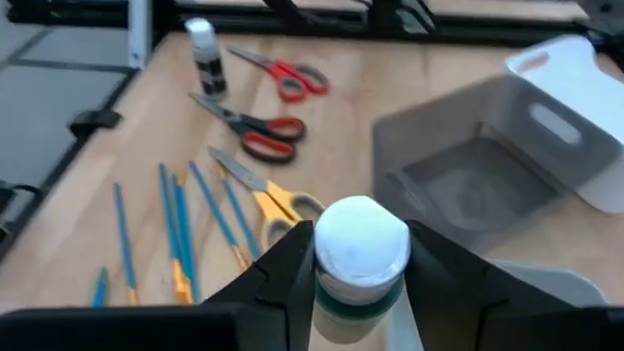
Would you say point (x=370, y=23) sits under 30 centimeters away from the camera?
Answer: no
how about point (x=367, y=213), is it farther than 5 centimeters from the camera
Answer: yes
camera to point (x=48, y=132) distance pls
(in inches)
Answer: Its depth is about 67.8 inches.
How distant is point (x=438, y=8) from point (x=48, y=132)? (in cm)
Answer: Around 185.9 centimeters, point to point.
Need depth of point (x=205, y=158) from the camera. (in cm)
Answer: Somewhere near 41.2 centimeters.
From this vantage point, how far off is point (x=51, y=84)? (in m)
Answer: It's 1.983 meters away.
